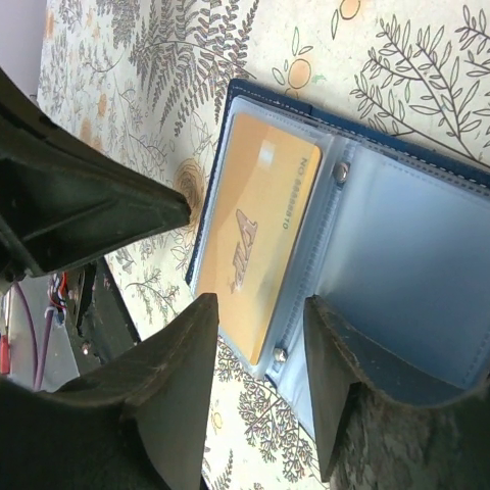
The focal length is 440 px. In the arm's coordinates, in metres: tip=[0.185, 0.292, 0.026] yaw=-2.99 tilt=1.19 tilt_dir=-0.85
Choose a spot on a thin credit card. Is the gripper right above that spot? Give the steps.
Thin credit card: pixel (272, 158)
Where the gripper would land: (280, 302)
Offset right in the image: about -0.002 m
Offset up in the image: about 0.051 m
Image right, in the arm's axes = (cos(yaw), sin(yaw)) = (cos(-2.99), sin(-2.99)) = (-0.989, -0.151)
Image up, in the arm's axes = (-sin(yaw), cos(yaw)) = (0.151, -0.989)
Move = offset right * image right + offset up * image up = -0.002 * (-0.989, -0.151) + 0.051 * (0.151, -0.989) = (0.010, -0.050) m
New position = tip + move = (0.185, 0.292) + (0.010, -0.050) = (0.195, 0.242) m
Distance to move = sqrt(0.010^2 + (-0.050)^2) = 0.051 m
Lined up (within 0.02 m)? 0.051 >= 0.02, so no
